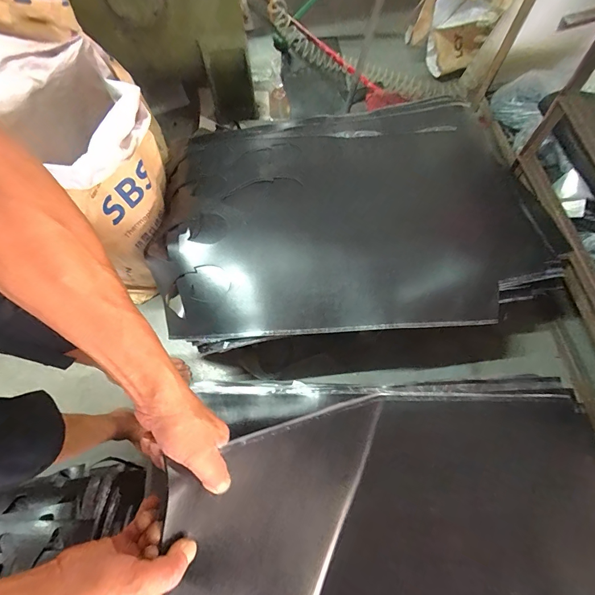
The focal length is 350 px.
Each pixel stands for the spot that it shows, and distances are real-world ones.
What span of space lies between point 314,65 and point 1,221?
1631mm

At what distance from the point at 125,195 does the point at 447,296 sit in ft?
2.704

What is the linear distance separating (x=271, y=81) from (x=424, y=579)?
1695 millimetres

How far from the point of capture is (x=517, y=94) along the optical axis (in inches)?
41.67

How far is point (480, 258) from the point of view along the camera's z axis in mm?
899

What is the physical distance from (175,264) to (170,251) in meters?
0.035

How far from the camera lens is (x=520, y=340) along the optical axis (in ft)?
3.386

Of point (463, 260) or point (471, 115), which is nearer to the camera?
point (463, 260)

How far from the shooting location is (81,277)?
0.976 ft

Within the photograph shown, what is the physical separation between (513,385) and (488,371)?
0.235m

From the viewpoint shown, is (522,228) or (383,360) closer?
(522,228)

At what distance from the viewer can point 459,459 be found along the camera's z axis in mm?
697

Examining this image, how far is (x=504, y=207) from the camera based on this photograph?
0.907 meters

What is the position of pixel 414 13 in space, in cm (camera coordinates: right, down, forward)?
(44.7, -108.0, 132.2)

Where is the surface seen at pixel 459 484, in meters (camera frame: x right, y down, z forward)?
(0.319, 0.368, 0.682)

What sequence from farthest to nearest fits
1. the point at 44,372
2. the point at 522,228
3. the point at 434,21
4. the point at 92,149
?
the point at 434,21
the point at 44,372
the point at 522,228
the point at 92,149

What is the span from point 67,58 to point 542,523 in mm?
1346

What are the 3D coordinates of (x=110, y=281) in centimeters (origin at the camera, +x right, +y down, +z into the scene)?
(-17.0, -1.4, 31.6)

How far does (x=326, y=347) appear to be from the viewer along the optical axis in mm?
1023

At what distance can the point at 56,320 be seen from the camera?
30.0 centimetres

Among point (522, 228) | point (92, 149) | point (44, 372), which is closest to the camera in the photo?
point (92, 149)

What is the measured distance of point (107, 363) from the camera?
1.060ft

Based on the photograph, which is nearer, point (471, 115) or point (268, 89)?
point (471, 115)
